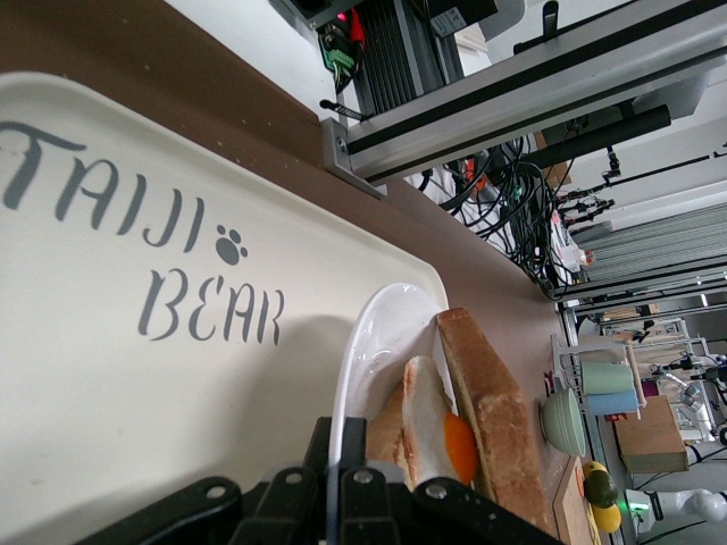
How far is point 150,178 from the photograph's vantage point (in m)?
0.184

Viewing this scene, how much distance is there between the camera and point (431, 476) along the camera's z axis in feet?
0.567

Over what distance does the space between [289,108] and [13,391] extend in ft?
0.749

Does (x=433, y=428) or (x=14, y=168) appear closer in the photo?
(x=14, y=168)

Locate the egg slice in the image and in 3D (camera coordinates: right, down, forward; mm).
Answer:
[429,422], at (26, 61, 185)

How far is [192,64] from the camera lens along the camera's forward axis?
0.224 metres

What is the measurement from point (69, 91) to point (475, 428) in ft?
0.626

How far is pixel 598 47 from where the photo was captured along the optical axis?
25.9 centimetres

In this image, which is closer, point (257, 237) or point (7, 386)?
point (7, 386)

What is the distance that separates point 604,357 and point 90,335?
117.1 cm

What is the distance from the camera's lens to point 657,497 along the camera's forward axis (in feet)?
7.484

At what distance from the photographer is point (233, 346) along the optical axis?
0.202 meters

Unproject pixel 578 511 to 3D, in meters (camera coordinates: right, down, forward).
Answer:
(0.400, 0.443, 0.823)

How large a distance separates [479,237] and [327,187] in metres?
0.431

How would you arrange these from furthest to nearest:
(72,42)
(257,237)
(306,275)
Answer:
(306,275) > (257,237) > (72,42)

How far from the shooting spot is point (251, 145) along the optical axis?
25.2 centimetres

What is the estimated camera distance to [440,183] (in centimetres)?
56.7

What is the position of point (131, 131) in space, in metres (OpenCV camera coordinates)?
(-0.096, -0.060, 0.177)
